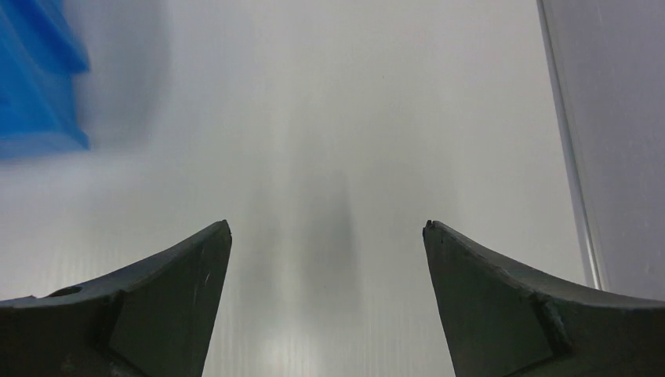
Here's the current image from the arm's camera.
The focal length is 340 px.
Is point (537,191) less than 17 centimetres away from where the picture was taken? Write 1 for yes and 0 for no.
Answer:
0
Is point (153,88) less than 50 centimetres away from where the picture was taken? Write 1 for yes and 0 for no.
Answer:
1
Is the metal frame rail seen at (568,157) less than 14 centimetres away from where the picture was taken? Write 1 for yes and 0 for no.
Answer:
0
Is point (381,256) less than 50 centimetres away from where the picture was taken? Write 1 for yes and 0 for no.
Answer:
1
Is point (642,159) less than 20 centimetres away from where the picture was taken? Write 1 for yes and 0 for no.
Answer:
0
